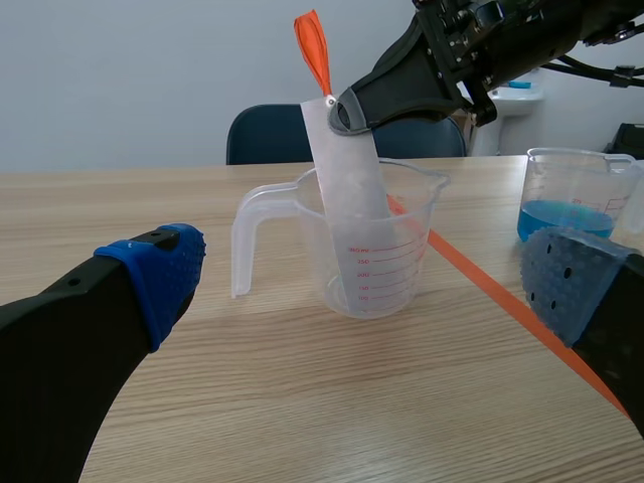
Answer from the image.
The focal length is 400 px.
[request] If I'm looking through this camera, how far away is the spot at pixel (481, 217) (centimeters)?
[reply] around 45.9 cm
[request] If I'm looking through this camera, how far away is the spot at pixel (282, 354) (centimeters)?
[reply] around 24.1 cm
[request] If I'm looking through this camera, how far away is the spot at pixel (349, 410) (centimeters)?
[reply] around 20.5 cm
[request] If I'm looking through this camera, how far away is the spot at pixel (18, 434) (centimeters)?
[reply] around 5.4 cm
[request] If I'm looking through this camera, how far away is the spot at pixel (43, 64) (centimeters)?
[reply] around 102.6 cm
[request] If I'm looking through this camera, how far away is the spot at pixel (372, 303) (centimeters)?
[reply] around 27.5 cm
